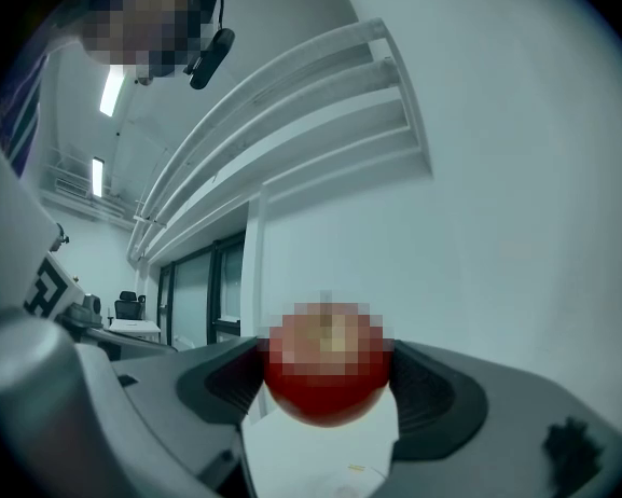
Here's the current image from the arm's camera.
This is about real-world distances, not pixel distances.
The straight-line distance between the spot at (405, 202) and the spot at (288, 197) is twenty-five inches.
The straight-line distance between the spot at (276, 152) and the spot at (341, 108) is eighteen inches.
The straight-line distance between the spot at (191, 264) and the spot at (253, 225) is seventy inches.
